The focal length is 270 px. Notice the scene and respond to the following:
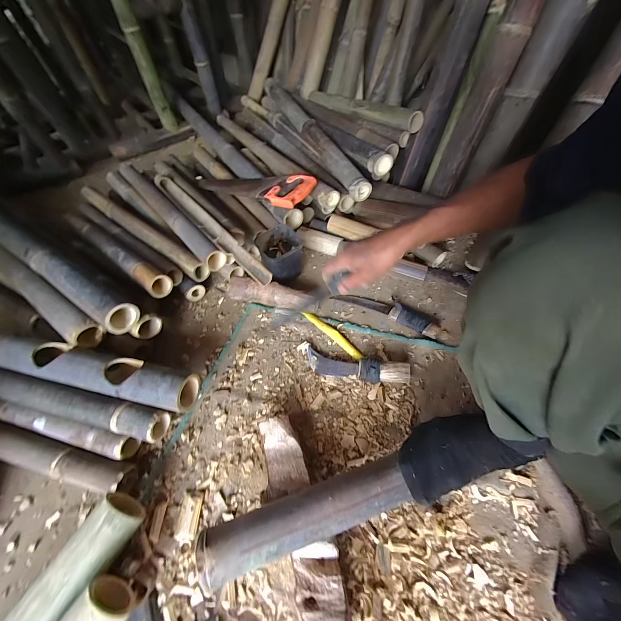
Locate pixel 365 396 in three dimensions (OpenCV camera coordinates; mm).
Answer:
(123, 190, 602)

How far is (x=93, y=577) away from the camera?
1.309ft

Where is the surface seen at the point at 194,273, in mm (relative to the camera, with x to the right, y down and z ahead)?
(-303, -97, 711)

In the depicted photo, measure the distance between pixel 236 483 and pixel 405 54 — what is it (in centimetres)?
119.2

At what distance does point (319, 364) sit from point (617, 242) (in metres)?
0.56

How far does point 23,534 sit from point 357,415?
0.66m

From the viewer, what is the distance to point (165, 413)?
1.733ft

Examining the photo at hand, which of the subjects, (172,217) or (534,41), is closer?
(534,41)

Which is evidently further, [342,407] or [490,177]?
[342,407]

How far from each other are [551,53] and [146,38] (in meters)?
2.57

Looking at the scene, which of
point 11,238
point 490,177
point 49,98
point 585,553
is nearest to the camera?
point 490,177

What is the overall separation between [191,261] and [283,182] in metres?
0.34

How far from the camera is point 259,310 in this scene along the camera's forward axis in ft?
2.47

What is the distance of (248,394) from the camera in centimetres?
61.6

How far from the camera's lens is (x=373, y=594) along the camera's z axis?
41.2 centimetres

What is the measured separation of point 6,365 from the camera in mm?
573

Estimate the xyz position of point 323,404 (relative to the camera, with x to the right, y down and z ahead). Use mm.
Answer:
(29, 207, 599)

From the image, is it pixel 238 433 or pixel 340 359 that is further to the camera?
pixel 340 359

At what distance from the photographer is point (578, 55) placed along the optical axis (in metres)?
0.66

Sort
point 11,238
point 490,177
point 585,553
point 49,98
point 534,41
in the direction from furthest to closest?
point 49,98, point 11,238, point 534,41, point 585,553, point 490,177

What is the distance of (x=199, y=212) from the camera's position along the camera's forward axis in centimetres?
78.9

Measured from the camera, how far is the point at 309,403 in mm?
601

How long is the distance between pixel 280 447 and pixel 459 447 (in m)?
0.30
